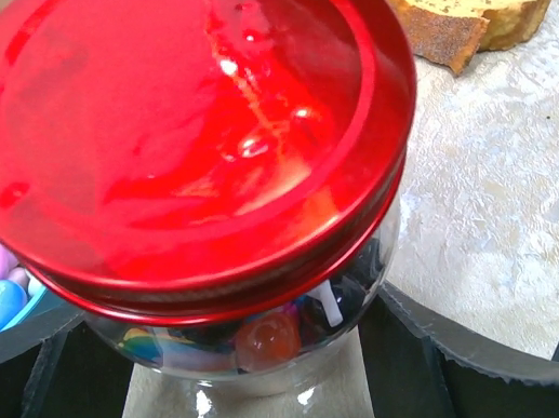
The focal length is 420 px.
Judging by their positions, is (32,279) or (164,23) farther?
(32,279)

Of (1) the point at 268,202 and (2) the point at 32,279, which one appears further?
(2) the point at 32,279

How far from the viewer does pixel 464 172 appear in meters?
0.21

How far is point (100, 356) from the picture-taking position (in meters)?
0.10

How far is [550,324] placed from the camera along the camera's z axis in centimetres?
16.7

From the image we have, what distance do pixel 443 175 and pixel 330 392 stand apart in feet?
0.38

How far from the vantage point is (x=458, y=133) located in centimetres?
22.0

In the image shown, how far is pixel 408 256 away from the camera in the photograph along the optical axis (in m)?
0.18

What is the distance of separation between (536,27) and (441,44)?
0.225 feet

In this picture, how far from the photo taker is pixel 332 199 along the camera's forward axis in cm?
5.0

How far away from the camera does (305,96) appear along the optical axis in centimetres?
5.7

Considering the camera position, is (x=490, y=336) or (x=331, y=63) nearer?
(x=331, y=63)

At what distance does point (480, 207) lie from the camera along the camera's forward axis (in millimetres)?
196

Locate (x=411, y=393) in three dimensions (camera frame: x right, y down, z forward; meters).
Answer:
(0.029, 0.041, 0.093)

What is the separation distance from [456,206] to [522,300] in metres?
0.05

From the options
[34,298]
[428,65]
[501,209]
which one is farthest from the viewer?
[428,65]

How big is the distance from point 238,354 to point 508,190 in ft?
0.59

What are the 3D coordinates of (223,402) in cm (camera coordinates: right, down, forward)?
(-2.1, 7.1, 15.4)

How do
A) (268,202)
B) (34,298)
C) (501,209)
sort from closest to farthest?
(268,202) < (34,298) < (501,209)

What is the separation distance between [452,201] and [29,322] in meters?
0.17

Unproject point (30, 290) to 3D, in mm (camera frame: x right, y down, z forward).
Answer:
(-94, 31, 157)

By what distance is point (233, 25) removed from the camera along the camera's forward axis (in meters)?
0.06

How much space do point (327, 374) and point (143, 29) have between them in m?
0.14
